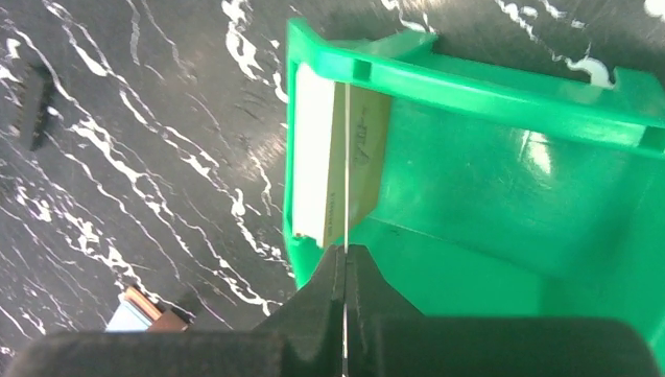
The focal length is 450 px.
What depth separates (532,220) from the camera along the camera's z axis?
8.86 inches

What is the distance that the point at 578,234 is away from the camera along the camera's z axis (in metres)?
0.218

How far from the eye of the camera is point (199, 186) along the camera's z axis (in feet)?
1.056

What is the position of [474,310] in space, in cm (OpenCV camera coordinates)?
(6.9, 5.9, 21.4)

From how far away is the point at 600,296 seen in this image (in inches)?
8.19

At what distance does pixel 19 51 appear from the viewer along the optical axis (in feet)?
1.119

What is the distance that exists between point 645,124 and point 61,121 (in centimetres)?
37.9

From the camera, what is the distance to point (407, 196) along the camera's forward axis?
0.252 meters

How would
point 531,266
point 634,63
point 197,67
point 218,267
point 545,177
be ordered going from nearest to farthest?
point 634,63 < point 545,177 < point 531,266 < point 197,67 < point 218,267

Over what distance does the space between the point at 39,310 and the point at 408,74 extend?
1.772 ft

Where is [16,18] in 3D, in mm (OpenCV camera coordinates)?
(-222, -119, 327)

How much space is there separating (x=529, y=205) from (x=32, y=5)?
0.343 m

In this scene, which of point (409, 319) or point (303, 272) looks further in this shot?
point (303, 272)

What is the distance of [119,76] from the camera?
1.014 ft

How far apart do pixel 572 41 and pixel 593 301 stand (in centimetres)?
12.3

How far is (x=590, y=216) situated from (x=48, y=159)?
1.312 feet

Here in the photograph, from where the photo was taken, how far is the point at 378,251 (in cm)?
24.3

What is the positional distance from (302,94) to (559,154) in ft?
0.398

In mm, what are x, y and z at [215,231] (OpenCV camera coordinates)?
(-85, 31, 335)

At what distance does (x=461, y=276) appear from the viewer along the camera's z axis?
0.231 m

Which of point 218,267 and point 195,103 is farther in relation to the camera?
point 218,267

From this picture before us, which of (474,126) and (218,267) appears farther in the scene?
(218,267)

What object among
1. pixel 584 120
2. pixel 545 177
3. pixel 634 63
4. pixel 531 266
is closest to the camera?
pixel 584 120
